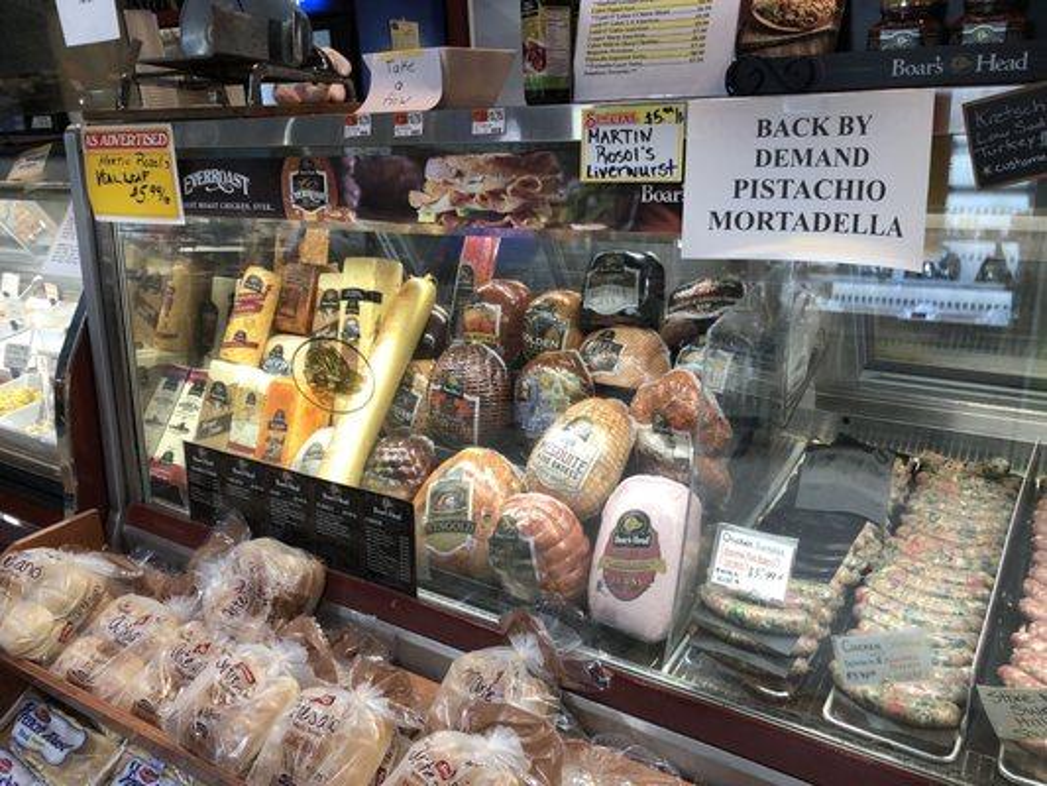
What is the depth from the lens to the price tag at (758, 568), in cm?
127.7
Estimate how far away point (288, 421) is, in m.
1.811
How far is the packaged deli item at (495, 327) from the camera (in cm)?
179.7
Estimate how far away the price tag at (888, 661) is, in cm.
115.3
